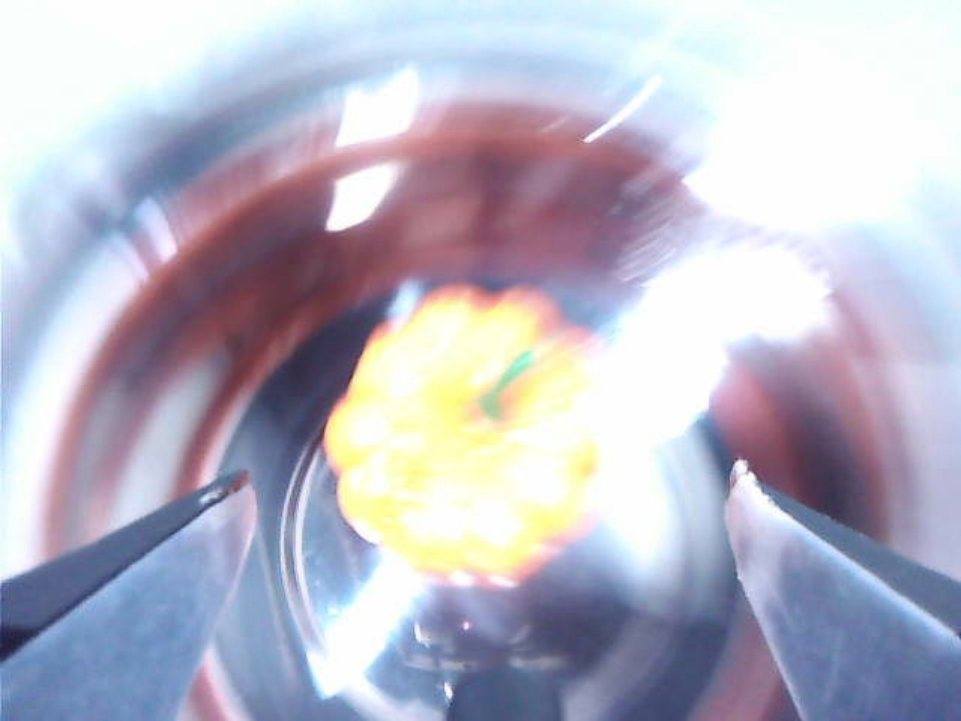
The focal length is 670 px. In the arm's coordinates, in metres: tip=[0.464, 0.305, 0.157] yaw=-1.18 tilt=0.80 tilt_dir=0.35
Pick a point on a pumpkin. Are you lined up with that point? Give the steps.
Pumpkin: at (458, 436)
Going straight down, the gripper lands at: (483, 525)
Error right in the picture ~ -0.007 m
Error up in the picture ~ 0.021 m
Picture right, in the arm's axes = (cos(yaw), sin(yaw)) = (cos(-1.18), sin(-1.18)) = (0.381, -0.925)
Picture up, in the arm's axes = (-sin(yaw), cos(yaw)) = (0.925, 0.381)
Move = error right * picture right + error up * picture up = -0.007 * (0.381, -0.925) + 0.021 * (0.925, 0.381) = (0.017, 0.014) m
Goal = tip + move = (0.464, 0.305) + (0.017, 0.014) = (0.481, 0.319) m
Distance to move = sqrt(0.017**2 + 0.014**2) = 0.022 m
Lined up (within 0.02 m)? 0.022 >= 0.02, so no
